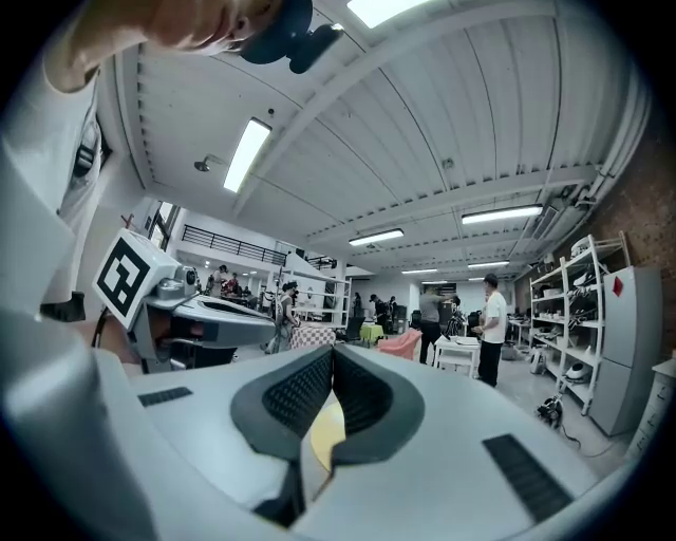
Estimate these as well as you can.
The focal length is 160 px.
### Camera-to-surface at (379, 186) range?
The depth at the surface at (379, 186) is 2.09 m.

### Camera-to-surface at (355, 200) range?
The depth at the surface at (355, 200) is 2.48 m.

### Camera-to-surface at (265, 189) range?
The depth at the surface at (265, 189) is 2.36 m.

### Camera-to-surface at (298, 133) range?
The depth at the surface at (298, 133) is 1.18 m.

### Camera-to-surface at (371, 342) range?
The depth at the surface at (371, 342) is 4.72 m.

